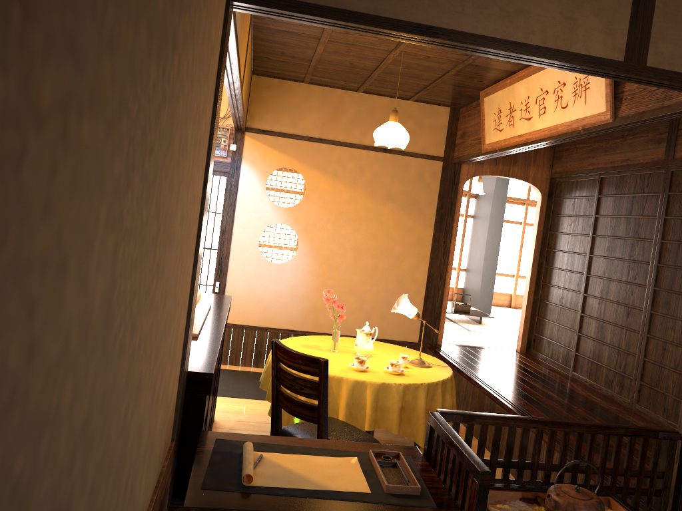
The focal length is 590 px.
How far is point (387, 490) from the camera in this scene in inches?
77.6

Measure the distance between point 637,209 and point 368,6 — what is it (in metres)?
3.74

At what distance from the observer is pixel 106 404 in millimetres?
955

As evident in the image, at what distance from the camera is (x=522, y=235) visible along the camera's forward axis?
11.0 m

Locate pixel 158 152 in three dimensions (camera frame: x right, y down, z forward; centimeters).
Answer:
(-35, -17, 114)

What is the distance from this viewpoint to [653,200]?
491 cm

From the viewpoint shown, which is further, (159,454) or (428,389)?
(428,389)

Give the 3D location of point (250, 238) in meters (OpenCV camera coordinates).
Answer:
(-0.95, 0.00, 6.17)

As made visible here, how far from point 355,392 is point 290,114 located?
3.41m

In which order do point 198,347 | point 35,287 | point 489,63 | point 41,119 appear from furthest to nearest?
point 489,63 → point 198,347 → point 35,287 → point 41,119

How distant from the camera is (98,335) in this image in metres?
0.84

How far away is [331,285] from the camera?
20.7 feet

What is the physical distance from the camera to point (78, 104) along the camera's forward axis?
24.3 inches

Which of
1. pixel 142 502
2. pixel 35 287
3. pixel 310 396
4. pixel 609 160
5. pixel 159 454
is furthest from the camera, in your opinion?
pixel 609 160

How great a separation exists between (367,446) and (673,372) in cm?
317

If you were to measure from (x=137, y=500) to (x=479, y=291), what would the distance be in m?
9.22

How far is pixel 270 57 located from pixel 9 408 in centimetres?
516

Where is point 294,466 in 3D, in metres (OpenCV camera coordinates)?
(-0.16, 0.81, 2.08)

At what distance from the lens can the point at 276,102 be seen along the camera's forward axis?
20.1ft

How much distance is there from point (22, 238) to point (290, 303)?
5800mm

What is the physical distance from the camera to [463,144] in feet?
20.2

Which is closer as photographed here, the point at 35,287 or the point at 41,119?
the point at 41,119

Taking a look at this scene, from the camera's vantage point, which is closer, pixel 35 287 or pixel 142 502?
pixel 35 287
